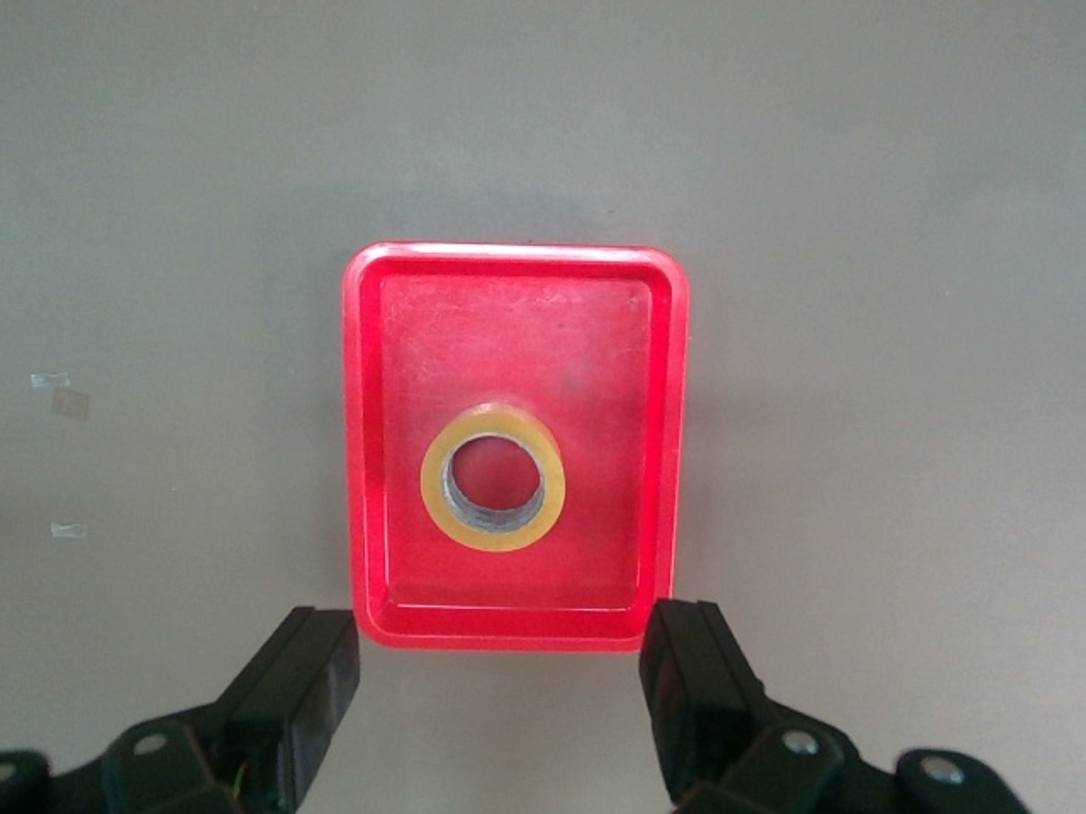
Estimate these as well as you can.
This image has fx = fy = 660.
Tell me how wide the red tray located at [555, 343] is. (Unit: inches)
10.5 inches
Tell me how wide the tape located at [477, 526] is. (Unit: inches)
4.5 inches
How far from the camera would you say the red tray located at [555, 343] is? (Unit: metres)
0.537 metres
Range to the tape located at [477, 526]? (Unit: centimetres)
52.3 centimetres
